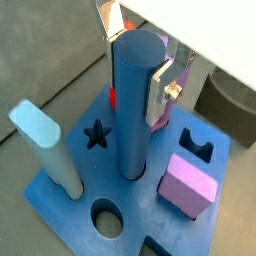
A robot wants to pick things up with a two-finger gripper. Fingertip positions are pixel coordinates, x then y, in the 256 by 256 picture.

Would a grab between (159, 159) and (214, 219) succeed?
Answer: Yes

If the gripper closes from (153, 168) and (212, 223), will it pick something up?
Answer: Yes

